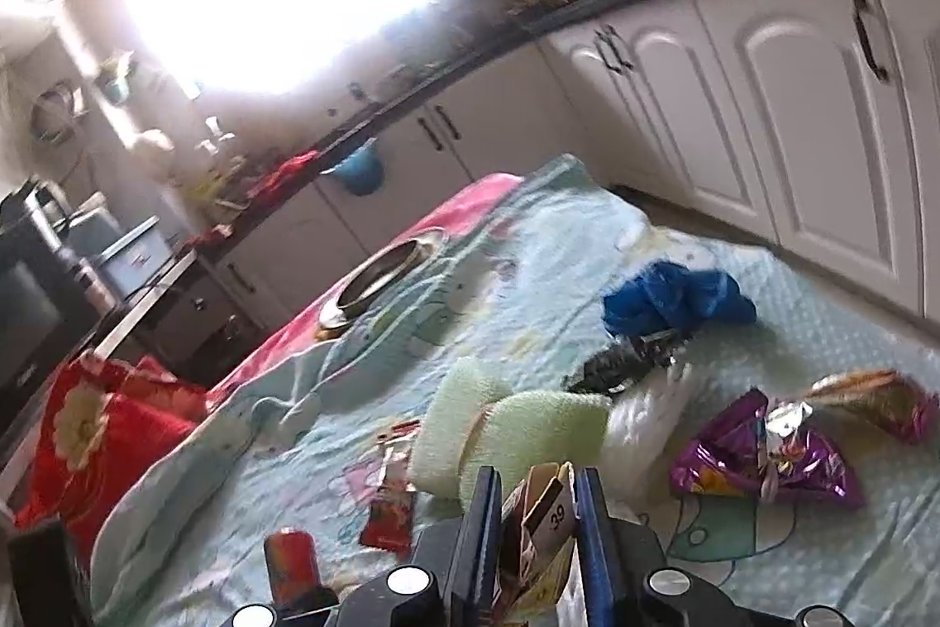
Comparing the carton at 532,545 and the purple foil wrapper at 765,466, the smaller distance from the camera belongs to the carton.
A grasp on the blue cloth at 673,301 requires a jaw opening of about 4.4 centimetres.
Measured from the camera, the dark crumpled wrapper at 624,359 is 23.6 centimetres away.
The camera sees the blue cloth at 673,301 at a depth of 28.2 centimetres.
